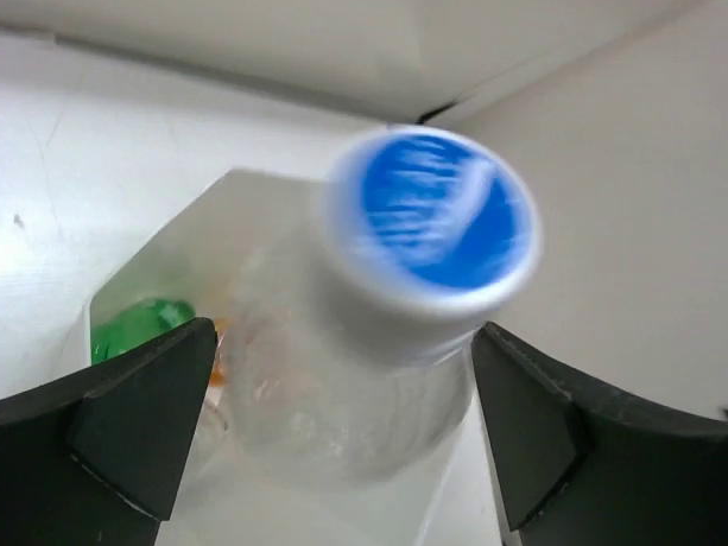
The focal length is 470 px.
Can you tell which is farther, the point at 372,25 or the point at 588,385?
the point at 372,25

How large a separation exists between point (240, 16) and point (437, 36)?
23.0 centimetres

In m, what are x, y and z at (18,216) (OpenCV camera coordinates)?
(-0.300, -0.049, 0.396)

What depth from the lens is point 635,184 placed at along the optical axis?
0.631 meters

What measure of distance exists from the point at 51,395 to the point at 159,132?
1.566ft

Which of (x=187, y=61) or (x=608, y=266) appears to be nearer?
(x=187, y=61)

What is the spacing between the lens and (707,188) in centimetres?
57.3

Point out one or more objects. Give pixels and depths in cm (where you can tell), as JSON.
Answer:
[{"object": "blue cap", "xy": [445, 214]}, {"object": "green bottle", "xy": [143, 325], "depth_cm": 32.6}]

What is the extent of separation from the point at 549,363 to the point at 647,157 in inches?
25.03

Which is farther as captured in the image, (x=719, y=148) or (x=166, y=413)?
(x=719, y=148)

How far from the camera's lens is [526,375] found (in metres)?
0.102

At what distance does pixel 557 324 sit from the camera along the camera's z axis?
28.43 inches

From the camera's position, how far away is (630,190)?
63.6cm

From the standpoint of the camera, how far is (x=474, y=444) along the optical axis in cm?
75.1

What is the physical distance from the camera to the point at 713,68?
1.837 ft

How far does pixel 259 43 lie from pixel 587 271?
21.11 inches

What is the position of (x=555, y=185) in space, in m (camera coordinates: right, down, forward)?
(0.290, -0.132, 0.710)

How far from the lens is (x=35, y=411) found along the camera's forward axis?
0.072 m
